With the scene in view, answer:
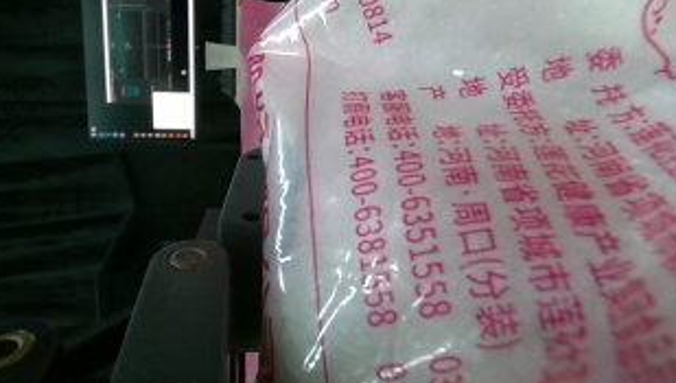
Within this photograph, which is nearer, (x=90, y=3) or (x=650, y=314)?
(x=650, y=314)

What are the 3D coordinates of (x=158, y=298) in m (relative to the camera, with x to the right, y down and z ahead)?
(-0.027, 0.016, 0.069)

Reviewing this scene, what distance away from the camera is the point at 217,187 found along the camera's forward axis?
209.8cm

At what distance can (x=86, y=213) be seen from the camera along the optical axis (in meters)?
2.162

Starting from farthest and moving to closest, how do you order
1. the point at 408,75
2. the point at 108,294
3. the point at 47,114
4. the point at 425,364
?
1. the point at 47,114
2. the point at 108,294
3. the point at 408,75
4. the point at 425,364

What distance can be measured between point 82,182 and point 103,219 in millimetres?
199

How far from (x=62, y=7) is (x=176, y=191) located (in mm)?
928

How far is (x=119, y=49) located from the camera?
5.881 ft

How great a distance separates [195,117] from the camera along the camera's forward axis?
6.215ft

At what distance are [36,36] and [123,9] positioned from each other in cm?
52.6

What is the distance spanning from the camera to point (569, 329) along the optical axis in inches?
2.85

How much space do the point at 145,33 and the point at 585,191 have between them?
1985 millimetres

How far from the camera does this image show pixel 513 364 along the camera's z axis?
0.071 m

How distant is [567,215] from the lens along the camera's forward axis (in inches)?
3.26

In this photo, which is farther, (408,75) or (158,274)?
(408,75)

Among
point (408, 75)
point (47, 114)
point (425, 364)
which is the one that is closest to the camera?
point (425, 364)

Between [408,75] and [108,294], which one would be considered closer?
[408,75]

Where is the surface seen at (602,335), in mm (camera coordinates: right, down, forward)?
(39, 21, 72)

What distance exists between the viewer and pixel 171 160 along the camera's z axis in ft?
6.691

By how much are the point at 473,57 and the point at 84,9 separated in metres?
2.028

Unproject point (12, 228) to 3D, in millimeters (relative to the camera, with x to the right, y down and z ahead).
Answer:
(-1513, 173, 2112)

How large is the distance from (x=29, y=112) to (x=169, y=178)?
2.279 feet

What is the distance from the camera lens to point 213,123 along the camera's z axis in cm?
191.8
